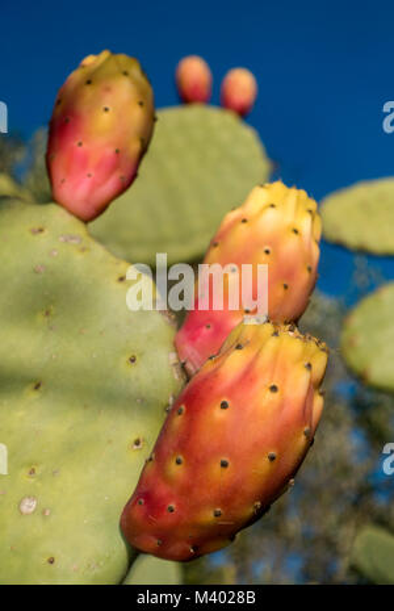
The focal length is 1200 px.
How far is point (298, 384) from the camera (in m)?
0.386
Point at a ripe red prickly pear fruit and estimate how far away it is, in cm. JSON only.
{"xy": [229, 444], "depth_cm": 38.5}
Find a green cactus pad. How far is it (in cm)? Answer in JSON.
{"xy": [184, 185], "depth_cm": 105.1}
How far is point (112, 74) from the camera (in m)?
0.493
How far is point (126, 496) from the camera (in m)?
0.426
